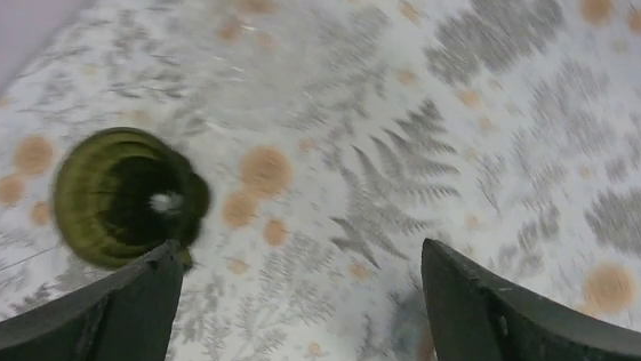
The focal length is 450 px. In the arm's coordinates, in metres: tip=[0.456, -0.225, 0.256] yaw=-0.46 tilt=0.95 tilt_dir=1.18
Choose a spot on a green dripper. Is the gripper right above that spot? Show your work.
Green dripper: at (122, 199)
Where the gripper would land: (328, 237)
Error right in the image ≈ -0.176 m
Error up in the image ≈ 0.032 m
Image right, in the arm's axes = (cos(yaw), sin(yaw)) = (cos(-0.46), sin(-0.46)) = (0.896, -0.444)
Image up, in the arm's axes = (-sin(yaw), cos(yaw)) = (0.444, 0.896)
Move = error right × image right + error up × image up = -0.176 × (0.896, -0.444) + 0.032 × (0.444, 0.896) = (-0.143, 0.107) m
Target = tip + move = (0.456, -0.225) + (-0.143, 0.107) = (0.313, -0.118) m
Length of the move = √((-0.143)² + 0.107²) = 0.179 m
Lined up (within 0.02 m)? 0.179 ≥ 0.02, so no
